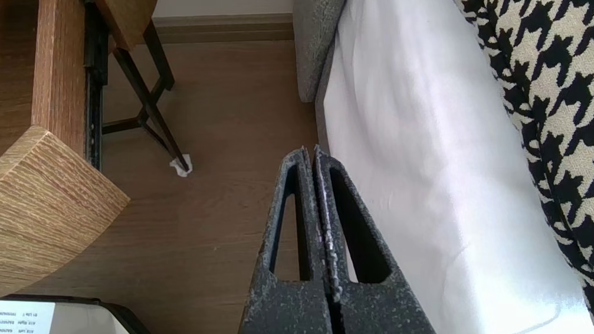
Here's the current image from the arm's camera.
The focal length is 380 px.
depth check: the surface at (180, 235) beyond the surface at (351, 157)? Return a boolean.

true

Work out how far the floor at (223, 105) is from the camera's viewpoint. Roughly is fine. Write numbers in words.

nine hundred forty millimetres

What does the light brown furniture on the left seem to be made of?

Wood or a wood-look material

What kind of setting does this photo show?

It shows the inside of a room, with a bed or similar padded furniture on the right and wooden furniture on the left.

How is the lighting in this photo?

The lighting is uneven, with the white fabric on the right looking bright and the floor looking fairly dim.

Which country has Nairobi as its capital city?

Nairobi is the capital city of Kenya.

